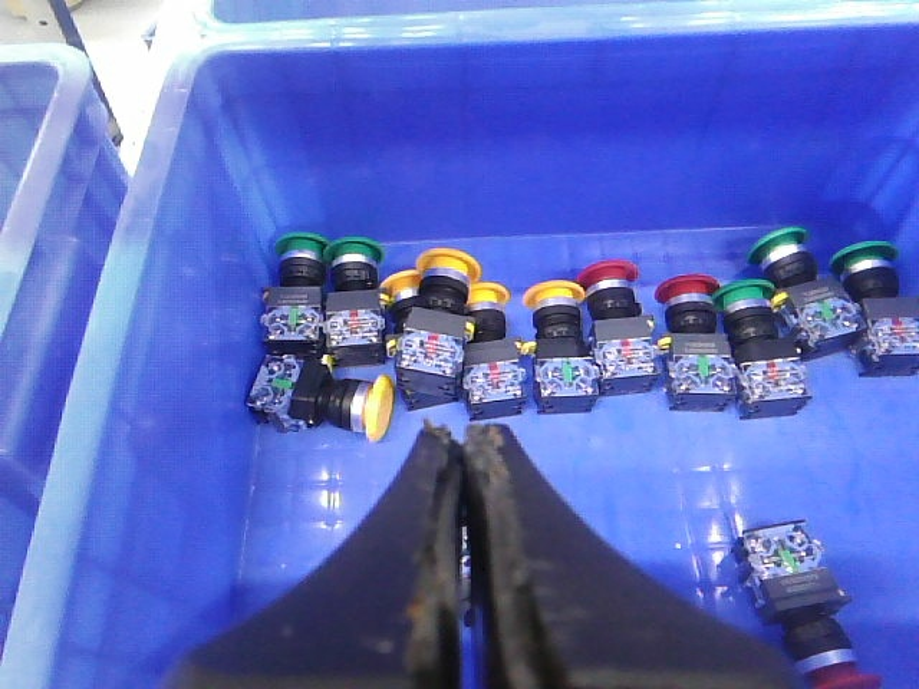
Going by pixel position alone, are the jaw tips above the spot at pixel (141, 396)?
No.

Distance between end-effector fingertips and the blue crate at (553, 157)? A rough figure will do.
The blue crate at (553, 157) lies roughly 33 centimeters from the fingertips.

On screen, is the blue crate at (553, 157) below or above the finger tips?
The blue crate at (553, 157) appears above the finger tips in the image.

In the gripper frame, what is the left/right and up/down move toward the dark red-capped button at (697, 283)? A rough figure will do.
To line the gripper up with the dark red-capped button at (697, 283) in its own frame, it should move 15 centimeters right and 6 centimeters down.

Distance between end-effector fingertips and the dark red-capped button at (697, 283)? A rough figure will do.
The dark red-capped button at (697, 283) lies roughly 34 centimeters from the fingertips.

